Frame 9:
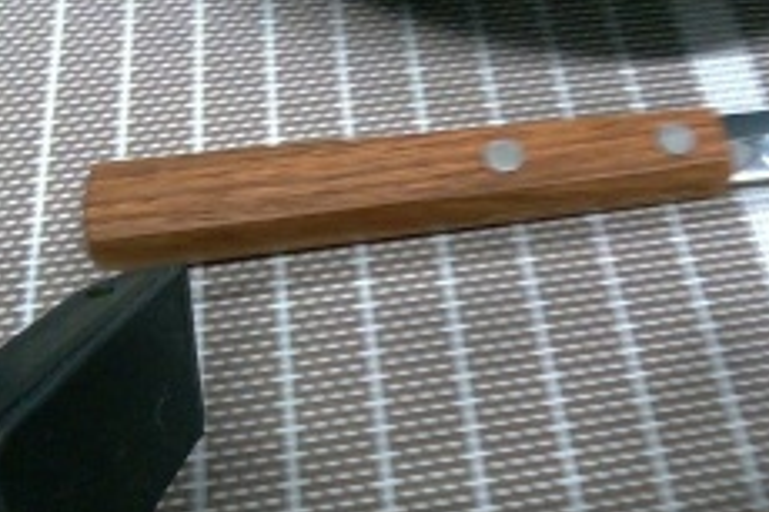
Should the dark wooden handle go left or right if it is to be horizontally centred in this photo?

right

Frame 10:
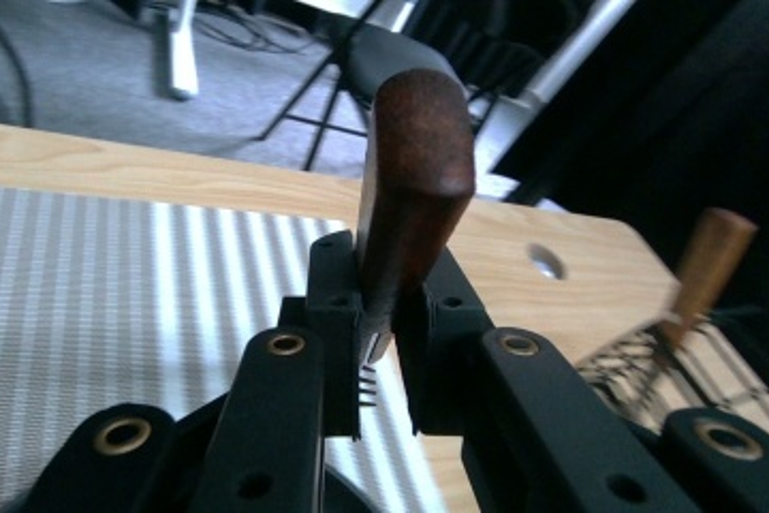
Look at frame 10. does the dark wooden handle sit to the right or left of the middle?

right

